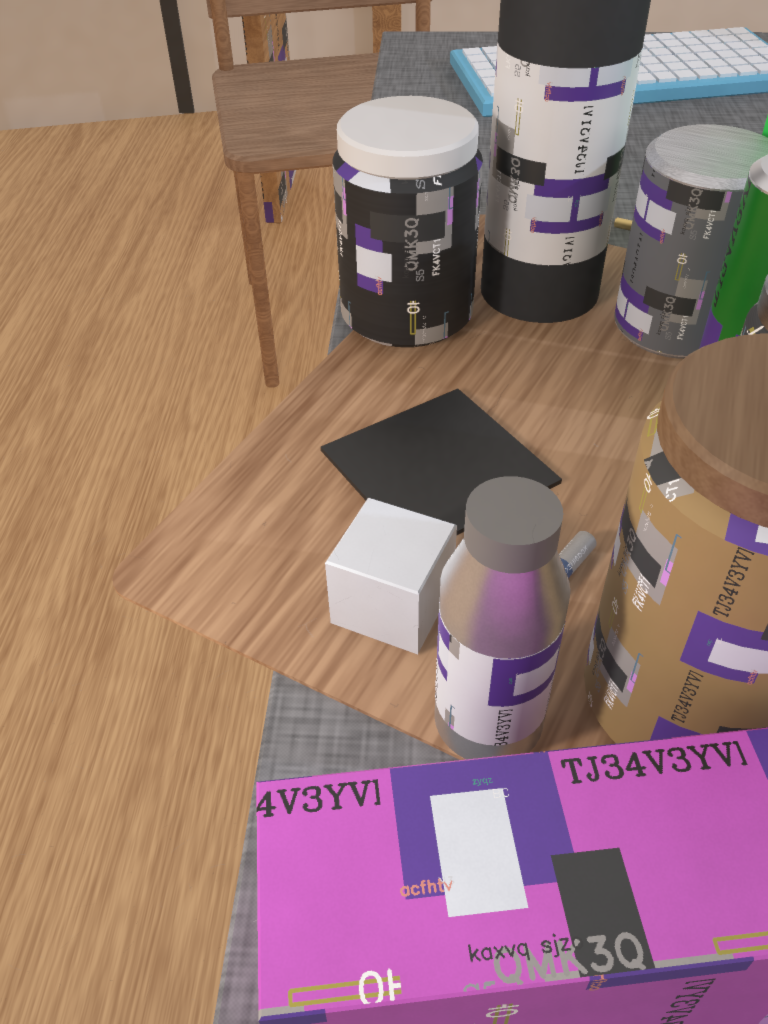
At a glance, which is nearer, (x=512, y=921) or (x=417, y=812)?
(x=512, y=921)

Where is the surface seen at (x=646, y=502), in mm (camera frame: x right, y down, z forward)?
(81, -3, 277)

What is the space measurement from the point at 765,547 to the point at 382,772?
0.422 feet

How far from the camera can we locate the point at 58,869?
110.1 centimetres

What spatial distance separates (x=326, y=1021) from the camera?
0.764 ft

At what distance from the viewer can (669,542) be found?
0.271 meters

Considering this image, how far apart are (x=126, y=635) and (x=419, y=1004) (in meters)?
1.186

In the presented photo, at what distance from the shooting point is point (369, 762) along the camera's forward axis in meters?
0.353

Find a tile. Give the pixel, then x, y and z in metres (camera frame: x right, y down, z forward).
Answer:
(434,457), at (0.026, -0.028, 0.469)

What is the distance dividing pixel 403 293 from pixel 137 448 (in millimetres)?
1224

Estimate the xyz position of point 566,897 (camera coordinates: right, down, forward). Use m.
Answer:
(0.050, 0.105, 0.246)

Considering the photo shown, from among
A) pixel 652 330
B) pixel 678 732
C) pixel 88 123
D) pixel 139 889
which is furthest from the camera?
pixel 88 123

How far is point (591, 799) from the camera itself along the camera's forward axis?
266 millimetres

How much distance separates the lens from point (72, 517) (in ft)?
4.997

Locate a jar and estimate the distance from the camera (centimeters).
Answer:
[407, 218], 47.7 centimeters

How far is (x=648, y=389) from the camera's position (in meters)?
0.511

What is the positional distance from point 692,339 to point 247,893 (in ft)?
1.246

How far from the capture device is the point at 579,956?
0.773 feet

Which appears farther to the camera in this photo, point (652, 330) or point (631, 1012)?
point (652, 330)
